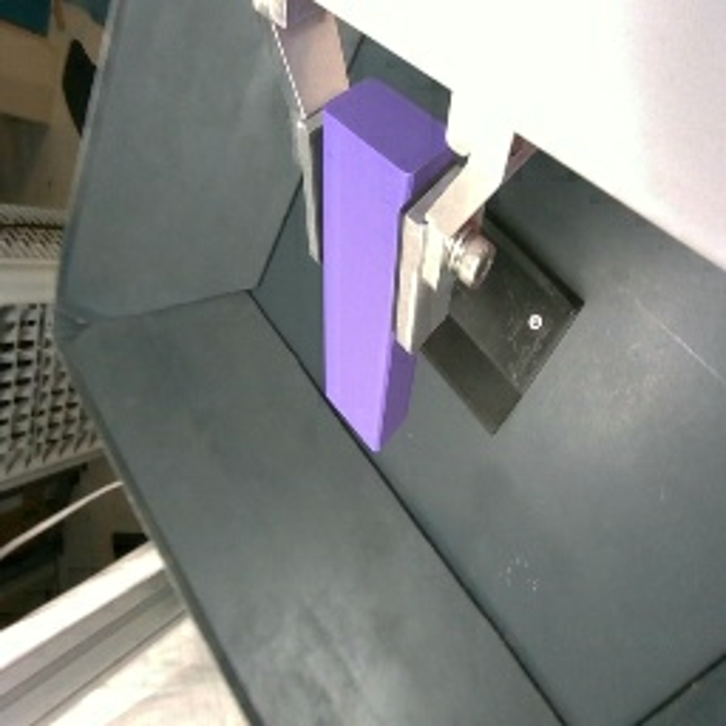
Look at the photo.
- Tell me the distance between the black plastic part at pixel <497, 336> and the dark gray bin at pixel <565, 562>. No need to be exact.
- 16 centimetres
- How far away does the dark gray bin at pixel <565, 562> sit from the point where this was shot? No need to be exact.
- 39 centimetres
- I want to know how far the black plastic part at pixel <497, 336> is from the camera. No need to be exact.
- 40 centimetres
